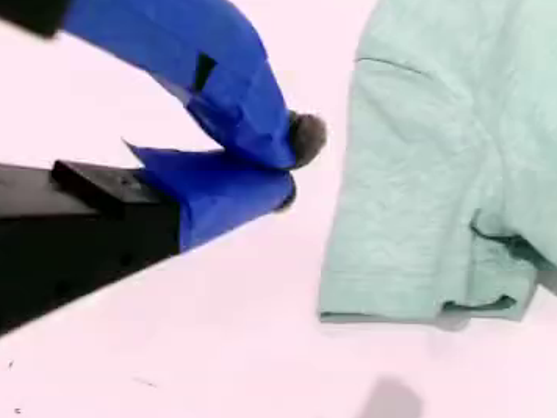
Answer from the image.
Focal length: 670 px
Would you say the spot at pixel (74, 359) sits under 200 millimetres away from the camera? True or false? false
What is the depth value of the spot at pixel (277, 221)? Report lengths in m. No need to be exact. ~0.24 metres
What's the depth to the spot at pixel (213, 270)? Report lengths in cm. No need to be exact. ~25 centimetres
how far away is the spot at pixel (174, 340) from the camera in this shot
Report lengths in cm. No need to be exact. ~25 centimetres
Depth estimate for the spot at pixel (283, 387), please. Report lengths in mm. ~212 millimetres
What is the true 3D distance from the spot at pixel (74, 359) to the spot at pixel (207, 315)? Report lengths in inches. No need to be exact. ~3 inches
